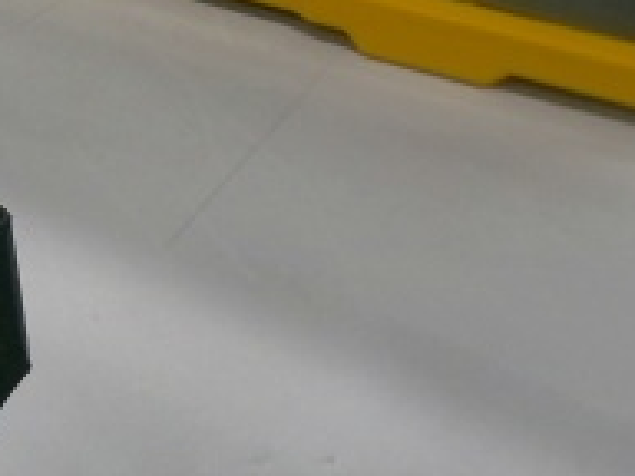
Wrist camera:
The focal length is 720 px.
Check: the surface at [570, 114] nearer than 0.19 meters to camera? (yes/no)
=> No.
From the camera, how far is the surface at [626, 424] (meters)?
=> The camera is 0.167 meters from the surface at [626, 424].
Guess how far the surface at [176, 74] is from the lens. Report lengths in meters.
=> Roughly 0.263 meters.
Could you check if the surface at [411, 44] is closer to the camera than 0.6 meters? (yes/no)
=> Yes.
